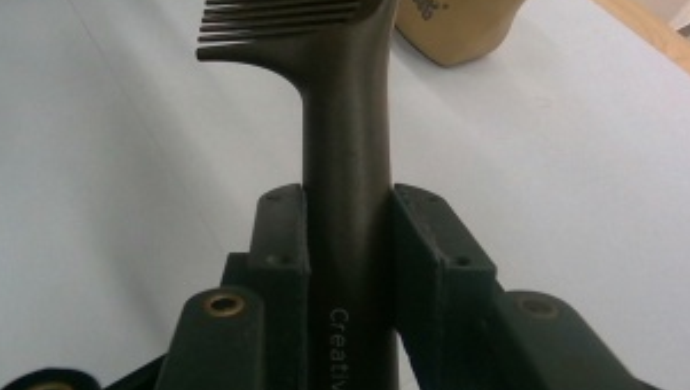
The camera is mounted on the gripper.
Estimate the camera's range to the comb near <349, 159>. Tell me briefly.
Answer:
The comb near <349, 159> sits 3.6in from the camera.
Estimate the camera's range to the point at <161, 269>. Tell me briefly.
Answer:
The point at <161, 269> sits 8.1in from the camera.
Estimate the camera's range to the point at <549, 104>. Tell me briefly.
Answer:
The point at <549, 104> sits 13.6in from the camera.
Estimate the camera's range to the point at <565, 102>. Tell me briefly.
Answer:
The point at <565, 102> sits 13.8in from the camera.
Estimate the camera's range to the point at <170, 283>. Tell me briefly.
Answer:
The point at <170, 283> sits 8.1in from the camera.
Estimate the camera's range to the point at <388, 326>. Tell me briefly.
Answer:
The point at <388, 326> sits 3.4in from the camera.
